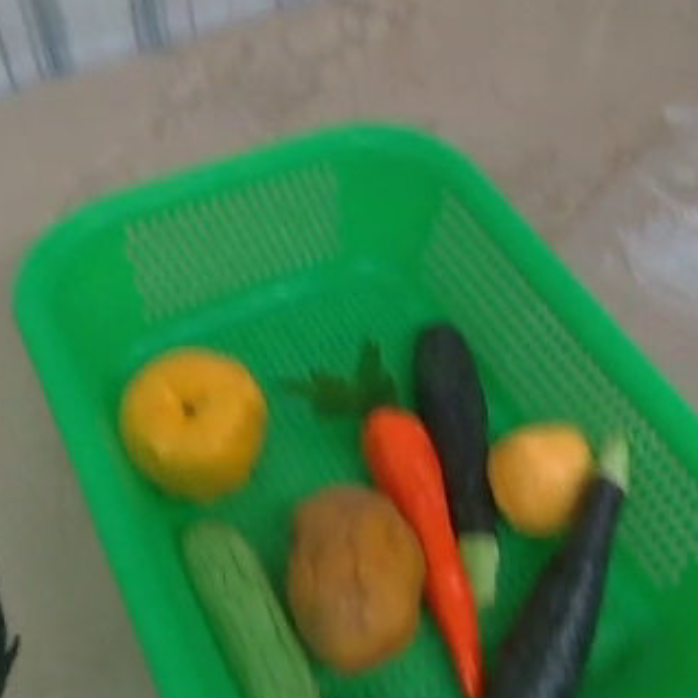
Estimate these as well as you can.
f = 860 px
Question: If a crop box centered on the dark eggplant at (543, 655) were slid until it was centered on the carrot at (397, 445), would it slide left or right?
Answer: left

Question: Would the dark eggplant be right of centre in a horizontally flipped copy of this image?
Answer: no

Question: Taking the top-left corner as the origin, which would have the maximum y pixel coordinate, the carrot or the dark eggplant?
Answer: the dark eggplant

